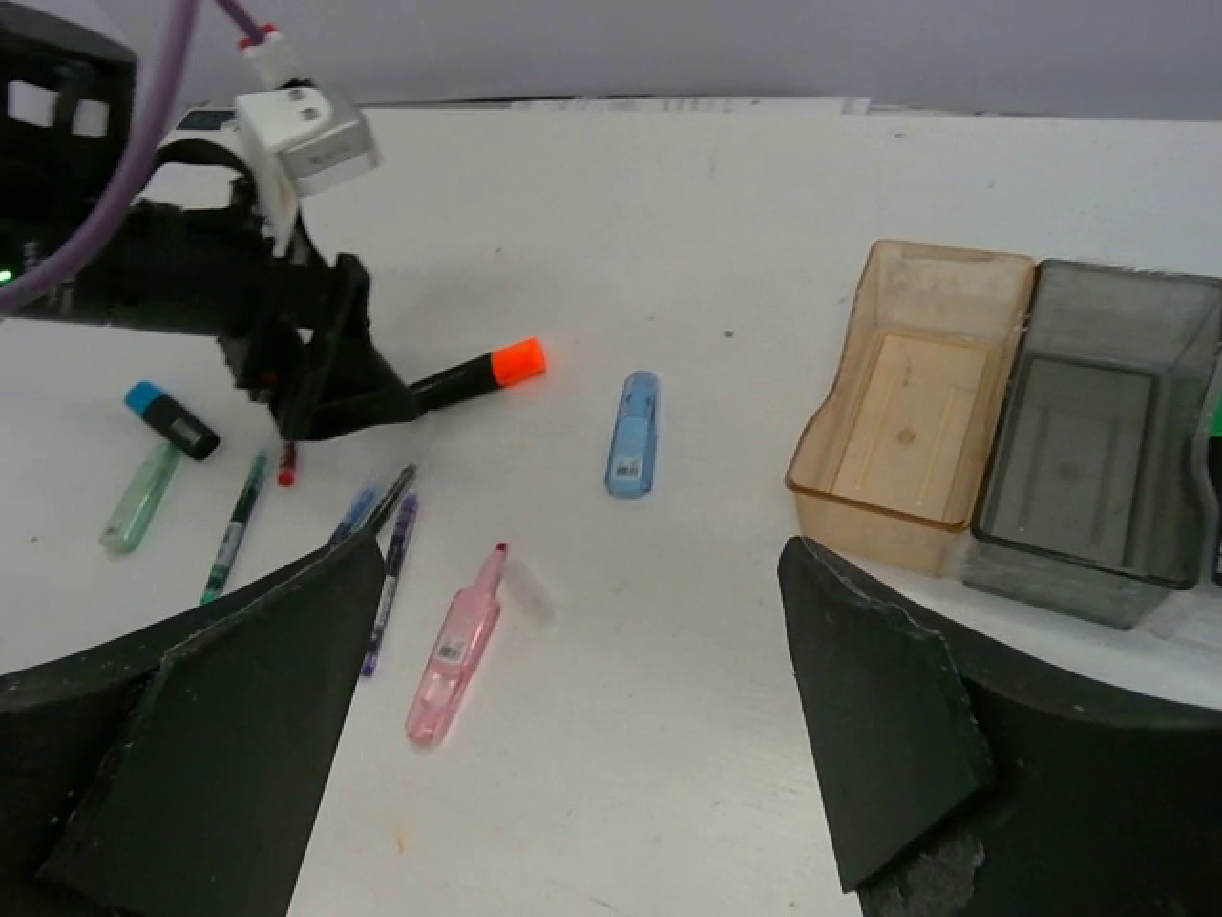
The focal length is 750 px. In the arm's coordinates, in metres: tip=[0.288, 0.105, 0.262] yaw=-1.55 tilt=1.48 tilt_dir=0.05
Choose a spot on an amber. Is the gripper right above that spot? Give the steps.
Amber: pixel (917, 428)
Where the gripper would land: (734, 787)
Gap right in the image ≈ 0.117 m
Gap up in the image ≈ 0.179 m
Image right, in the arm's axes = (cos(yaw), sin(yaw)) = (cos(-1.55), sin(-1.55)) = (0.021, -1.000)
Image up, in the arm's axes = (-sin(yaw), cos(yaw)) = (1.000, 0.021)
Move = gap right · image right + gap up · image up = 0.117 · (0.021, -1.000) + 0.179 · (1.000, 0.021) = (0.181, -0.113) m
Target = tip + move = (0.288, 0.105) + (0.181, -0.113) = (0.469, -0.008) m
Distance to move = √(0.181² + (-0.113)²) = 0.213 m
Lined up (within 0.02 m)? 0.213 ≥ 0.02, so no
